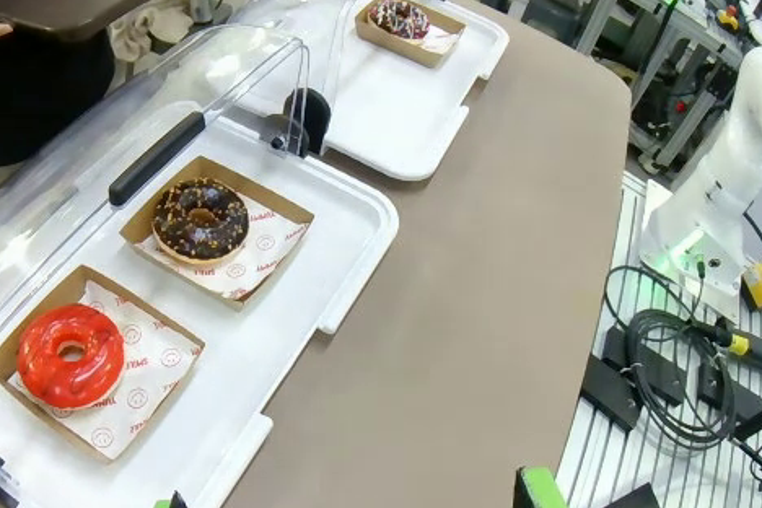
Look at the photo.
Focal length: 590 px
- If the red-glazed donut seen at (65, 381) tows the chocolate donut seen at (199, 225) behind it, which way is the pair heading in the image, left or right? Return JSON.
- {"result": "left"}
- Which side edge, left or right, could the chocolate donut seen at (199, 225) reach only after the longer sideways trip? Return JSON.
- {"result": "right"}
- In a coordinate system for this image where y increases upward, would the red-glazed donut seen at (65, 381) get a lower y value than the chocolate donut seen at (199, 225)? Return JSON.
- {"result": "yes"}
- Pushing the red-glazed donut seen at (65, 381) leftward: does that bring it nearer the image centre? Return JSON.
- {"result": "no"}
